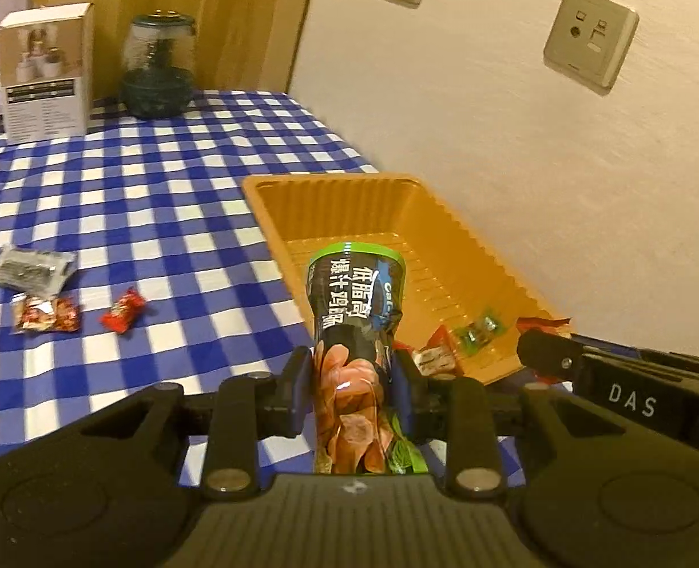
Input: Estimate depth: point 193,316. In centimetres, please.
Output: That's 33.8 cm.
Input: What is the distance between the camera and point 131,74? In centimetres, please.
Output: Depth: 52.4 cm.
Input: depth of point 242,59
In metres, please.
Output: 0.709 m, roughly.
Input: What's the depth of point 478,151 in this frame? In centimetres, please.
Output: 46.7 cm, roughly.
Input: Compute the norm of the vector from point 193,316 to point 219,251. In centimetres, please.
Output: I get 9.1 cm.
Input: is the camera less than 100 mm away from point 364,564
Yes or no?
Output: yes
